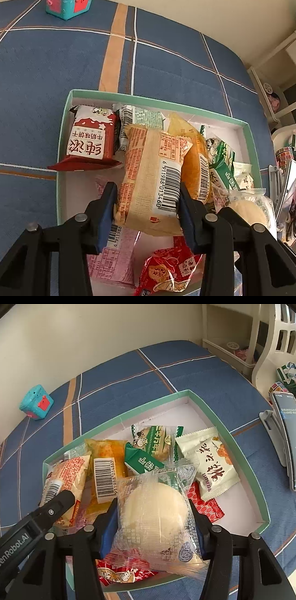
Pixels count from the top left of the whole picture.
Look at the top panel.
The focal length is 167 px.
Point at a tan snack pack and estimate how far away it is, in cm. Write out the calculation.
Position in the image: (152, 177)
Endpoints: (124, 177), (179, 184)
Size in pixels = √((179 - 124)² + (184 - 177)²) = 55 px
Physical size ≈ 3.6 cm
Depth = focal length · physical size / size in pixels = 167 · 3.6 / 55 = 10.9 cm
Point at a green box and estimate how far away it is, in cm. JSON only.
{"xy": [60, 148], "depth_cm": 13.0}
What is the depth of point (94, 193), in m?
0.155
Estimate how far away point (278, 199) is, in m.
0.264
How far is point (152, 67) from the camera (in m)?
0.241
